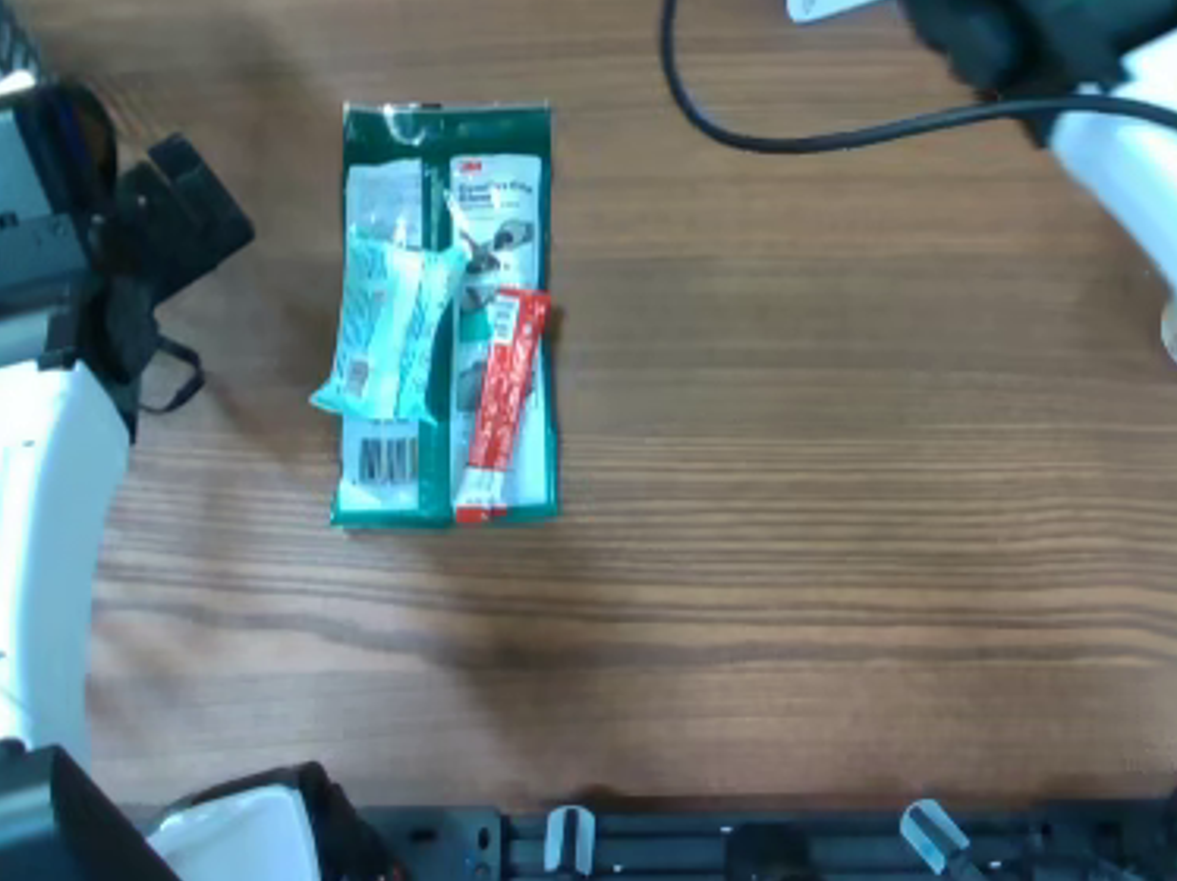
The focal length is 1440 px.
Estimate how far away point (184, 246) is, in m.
0.74
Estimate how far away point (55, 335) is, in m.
0.55
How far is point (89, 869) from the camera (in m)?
0.41
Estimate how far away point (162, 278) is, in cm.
74.3
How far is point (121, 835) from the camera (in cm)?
43.8
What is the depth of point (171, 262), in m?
0.74
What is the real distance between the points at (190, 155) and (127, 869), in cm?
42.1
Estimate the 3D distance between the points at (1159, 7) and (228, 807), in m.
0.52
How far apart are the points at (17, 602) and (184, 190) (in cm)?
33.5
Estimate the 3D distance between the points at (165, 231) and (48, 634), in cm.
31.0
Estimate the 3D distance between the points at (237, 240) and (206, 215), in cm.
2.1
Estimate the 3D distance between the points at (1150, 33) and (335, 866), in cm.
54.2
